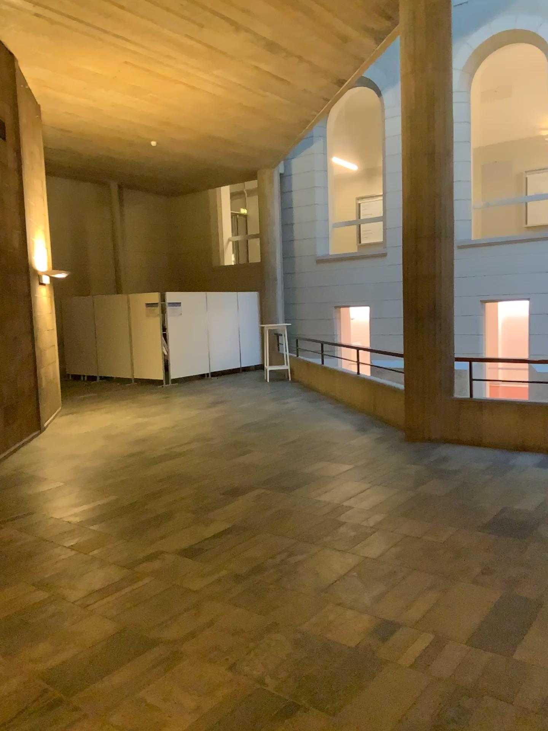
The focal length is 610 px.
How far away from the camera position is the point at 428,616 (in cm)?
295

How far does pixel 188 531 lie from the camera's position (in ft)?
13.7

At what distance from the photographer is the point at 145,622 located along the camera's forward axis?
9.78 feet

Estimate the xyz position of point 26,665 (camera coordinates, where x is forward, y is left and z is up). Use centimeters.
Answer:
(265, 108, -135)

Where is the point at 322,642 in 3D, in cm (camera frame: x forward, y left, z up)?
(276, -23, -130)

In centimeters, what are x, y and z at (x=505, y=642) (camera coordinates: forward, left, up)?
(271, -104, -127)

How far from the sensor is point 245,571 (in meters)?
3.53

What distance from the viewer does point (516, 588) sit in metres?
3.21

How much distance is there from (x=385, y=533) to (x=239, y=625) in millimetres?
1428

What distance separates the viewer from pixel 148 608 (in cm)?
312

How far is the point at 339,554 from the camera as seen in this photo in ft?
12.2

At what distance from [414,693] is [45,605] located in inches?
75.7

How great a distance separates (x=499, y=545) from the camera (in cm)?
377

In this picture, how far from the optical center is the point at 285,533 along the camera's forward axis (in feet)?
13.4
